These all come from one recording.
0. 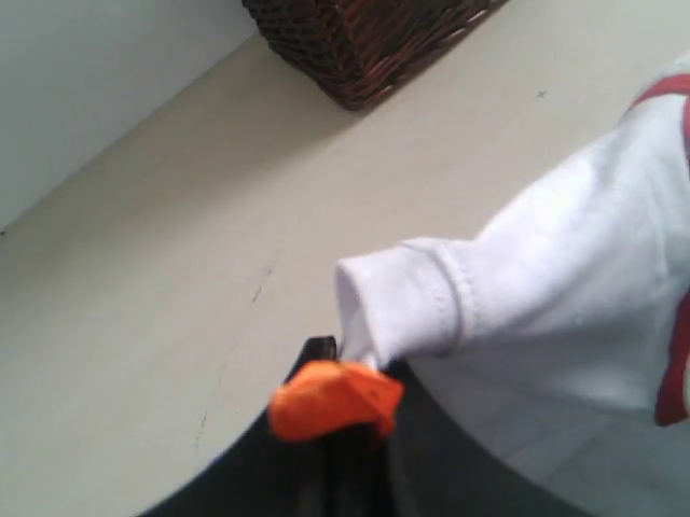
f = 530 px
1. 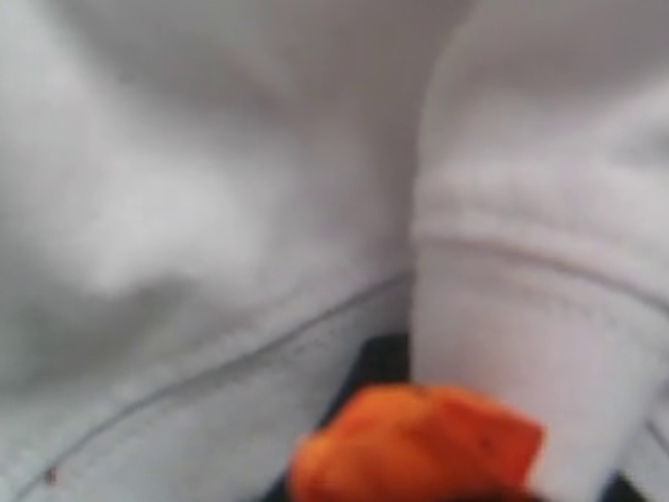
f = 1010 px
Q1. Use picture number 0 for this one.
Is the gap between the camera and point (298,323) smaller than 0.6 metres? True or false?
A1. true

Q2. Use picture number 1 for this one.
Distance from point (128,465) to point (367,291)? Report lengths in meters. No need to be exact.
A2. Around 0.04 metres, point to point.

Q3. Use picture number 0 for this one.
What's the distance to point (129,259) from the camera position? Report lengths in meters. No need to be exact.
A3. About 0.58 metres from the camera.

